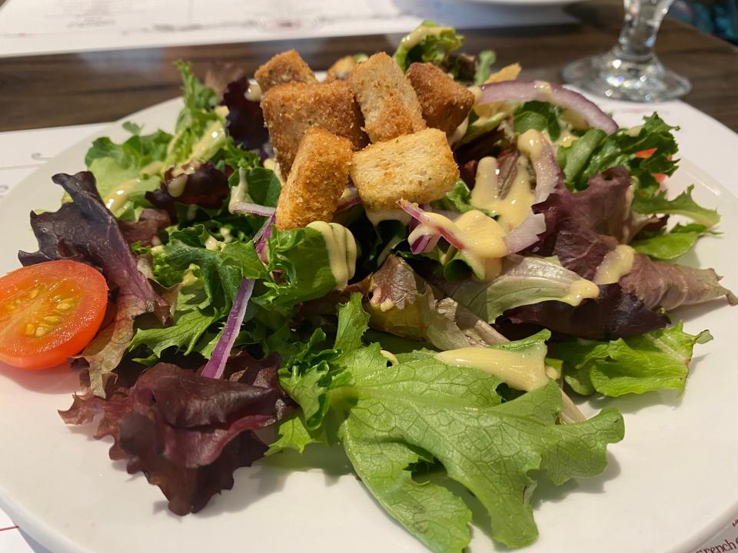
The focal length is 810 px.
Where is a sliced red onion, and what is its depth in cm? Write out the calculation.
Location: (550, 97)
Opposite edges: (483, 85), (616, 124)
Span in pixels = √((616 - 483)² + (124 - 85)²) = 139 px
Actual span ≈ 5.5 cm
Distance from the camera = focal length × actual span / span in pixels = 810 × 5.5 / 139 = 32.1 cm
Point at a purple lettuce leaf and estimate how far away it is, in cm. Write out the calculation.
Location: (184, 428)
Opposite edges: (65, 422), (277, 417)
Span in pixels = √((277 - 65)² + (422 - 417)²) = 212 px
Actual span ≈ 5.7 cm
Distance from the camera = focal length × actual span / span in pixels = 810 × 5.7 / 212 = 21.8 cm
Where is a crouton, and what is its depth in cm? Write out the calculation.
Location: (404, 170)
Opposite edges: (354, 183), (453, 157)
Span in pixels = √((453 - 354)² + (183 - 157)²) = 102 px
Actual span ≈ 3.2 cm
Distance from the camera = focal length × actual span / span in pixels = 810 × 3.2 / 102 = 25.4 cm
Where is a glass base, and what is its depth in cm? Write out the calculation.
Location: (626, 78)
Opposite edges: (563, 71), (691, 87)
Span in pixels = √((691 - 563)² + (87 - 71)²) = 129 px
Actual span ≈ 8.0 cm
Distance from the camera = focal length × actual span / span in pixels = 810 × 8.0 / 129 = 50.2 cm
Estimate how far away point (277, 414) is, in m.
0.23
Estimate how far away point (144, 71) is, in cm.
49.9
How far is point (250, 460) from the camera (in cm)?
21.8
